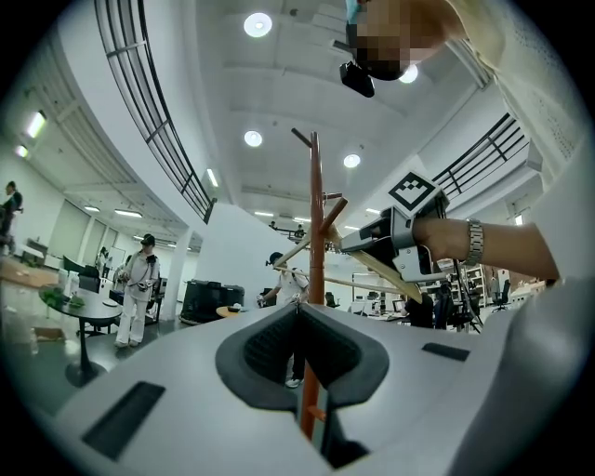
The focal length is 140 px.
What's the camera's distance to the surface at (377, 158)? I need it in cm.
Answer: 475.9 cm
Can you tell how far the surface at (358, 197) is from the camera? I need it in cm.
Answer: 679.6 cm
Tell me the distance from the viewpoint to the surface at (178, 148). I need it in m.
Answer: 2.328 m
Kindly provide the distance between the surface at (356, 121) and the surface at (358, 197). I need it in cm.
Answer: 378.0 cm
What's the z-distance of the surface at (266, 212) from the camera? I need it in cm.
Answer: 841.6 cm
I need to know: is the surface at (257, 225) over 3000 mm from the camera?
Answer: yep
